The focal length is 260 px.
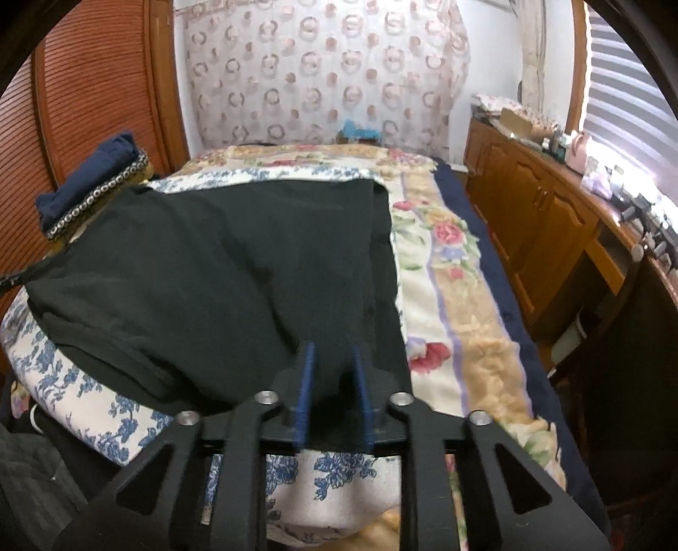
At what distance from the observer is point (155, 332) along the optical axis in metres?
0.18

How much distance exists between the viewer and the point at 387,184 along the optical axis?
1.02 meters

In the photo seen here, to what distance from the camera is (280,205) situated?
0.29 m

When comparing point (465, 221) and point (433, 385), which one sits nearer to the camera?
point (433, 385)

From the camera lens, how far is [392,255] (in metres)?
0.26

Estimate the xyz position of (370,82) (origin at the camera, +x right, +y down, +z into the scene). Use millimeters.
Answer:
(303, -1527, 1573)

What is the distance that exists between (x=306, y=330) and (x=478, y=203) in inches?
77.65

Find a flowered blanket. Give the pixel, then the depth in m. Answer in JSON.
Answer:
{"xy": [458, 297], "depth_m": 0.575}

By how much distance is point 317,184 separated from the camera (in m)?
0.36

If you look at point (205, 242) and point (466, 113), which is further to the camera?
point (466, 113)

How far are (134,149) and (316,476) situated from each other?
0.63m

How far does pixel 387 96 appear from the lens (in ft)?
5.35

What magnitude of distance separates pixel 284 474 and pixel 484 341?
481 millimetres

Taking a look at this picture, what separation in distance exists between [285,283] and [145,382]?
0.14 m

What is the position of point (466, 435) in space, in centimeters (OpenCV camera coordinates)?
(4.1, 4.7, 6.1)

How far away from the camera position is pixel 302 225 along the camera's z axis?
0.842ft

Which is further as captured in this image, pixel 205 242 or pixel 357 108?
pixel 357 108

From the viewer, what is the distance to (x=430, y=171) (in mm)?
1176

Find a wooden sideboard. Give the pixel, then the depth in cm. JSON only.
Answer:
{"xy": [551, 221], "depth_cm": 84.6}
